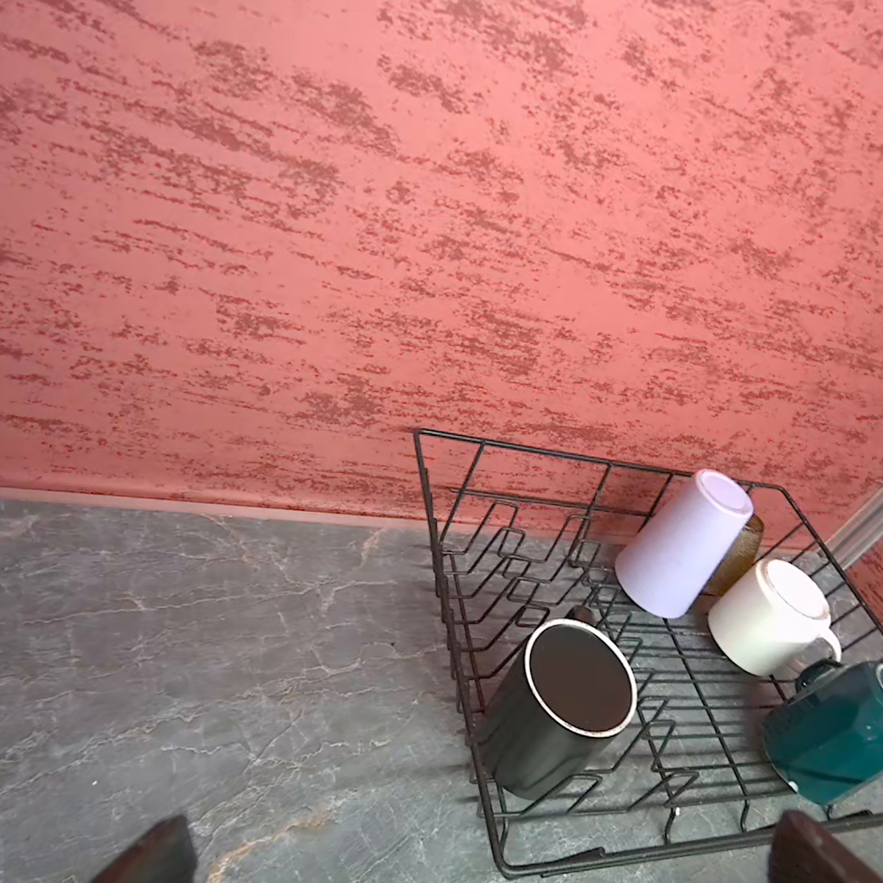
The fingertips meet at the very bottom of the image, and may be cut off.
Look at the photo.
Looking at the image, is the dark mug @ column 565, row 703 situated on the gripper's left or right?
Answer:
Right
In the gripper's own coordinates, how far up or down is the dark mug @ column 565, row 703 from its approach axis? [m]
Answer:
Down by 0.175 metres
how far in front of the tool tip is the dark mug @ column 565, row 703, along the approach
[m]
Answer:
0.216 metres
